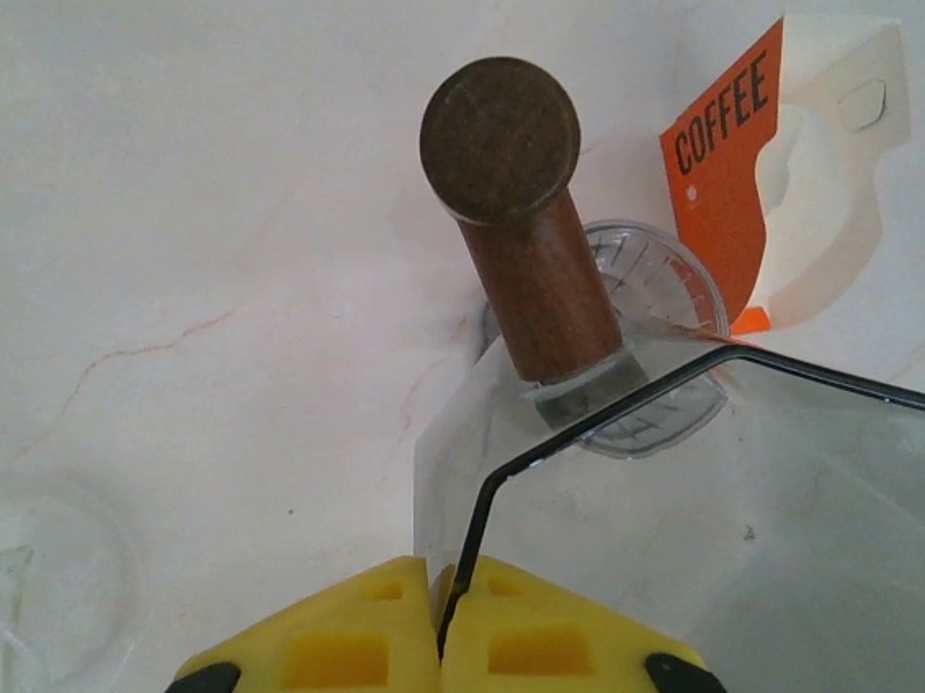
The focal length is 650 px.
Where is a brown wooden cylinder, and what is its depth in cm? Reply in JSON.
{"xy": [517, 219], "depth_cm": 8.1}
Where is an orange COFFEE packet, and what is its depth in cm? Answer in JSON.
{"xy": [775, 157], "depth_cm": 29.2}
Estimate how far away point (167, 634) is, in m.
0.307
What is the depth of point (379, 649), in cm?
7.1
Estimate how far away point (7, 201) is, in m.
0.307
